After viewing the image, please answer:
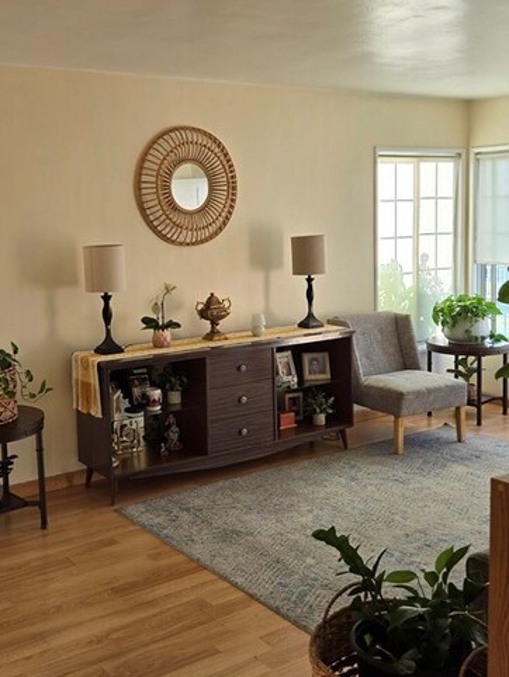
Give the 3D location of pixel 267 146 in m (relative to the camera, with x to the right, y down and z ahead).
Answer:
(0.09, -1.32, 5.62)

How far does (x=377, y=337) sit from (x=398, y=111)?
5.91 ft

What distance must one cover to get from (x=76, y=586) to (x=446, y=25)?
307 cm

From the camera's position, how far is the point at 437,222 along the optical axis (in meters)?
6.95

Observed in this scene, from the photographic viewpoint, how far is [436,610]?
1.81 m

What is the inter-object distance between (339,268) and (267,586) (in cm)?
309

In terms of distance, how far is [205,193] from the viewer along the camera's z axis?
535cm

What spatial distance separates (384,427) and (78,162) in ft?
9.84

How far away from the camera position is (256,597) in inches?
140

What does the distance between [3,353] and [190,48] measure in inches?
71.6

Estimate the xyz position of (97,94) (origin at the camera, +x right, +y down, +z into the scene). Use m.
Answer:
(-0.93, -1.45, 4.81)

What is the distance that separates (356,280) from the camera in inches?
249

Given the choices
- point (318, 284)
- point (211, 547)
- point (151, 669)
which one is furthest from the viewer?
point (318, 284)

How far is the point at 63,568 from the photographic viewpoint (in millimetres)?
3853

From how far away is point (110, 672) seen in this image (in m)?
2.99

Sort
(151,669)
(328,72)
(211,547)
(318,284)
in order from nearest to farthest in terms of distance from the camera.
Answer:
(151,669), (211,547), (328,72), (318,284)

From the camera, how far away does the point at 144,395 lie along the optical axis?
4.96 metres

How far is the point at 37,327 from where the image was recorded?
15.6 ft

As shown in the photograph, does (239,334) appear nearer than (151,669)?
No

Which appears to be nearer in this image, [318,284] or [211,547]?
[211,547]

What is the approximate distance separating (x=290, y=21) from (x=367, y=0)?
437mm

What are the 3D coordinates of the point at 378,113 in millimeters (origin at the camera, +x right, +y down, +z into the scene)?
(949, -1727, 6269)

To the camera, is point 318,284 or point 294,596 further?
point 318,284
